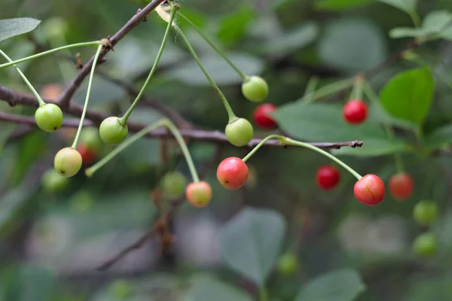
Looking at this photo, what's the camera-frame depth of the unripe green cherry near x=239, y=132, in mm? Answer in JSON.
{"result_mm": 214}
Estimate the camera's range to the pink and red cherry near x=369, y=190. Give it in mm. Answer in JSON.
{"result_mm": 203}
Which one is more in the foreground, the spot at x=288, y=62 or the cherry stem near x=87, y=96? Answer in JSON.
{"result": "cherry stem near x=87, y=96"}
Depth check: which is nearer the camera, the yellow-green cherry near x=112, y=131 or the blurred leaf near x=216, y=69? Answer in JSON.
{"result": "yellow-green cherry"}
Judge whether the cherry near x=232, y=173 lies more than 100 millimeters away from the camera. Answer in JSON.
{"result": true}
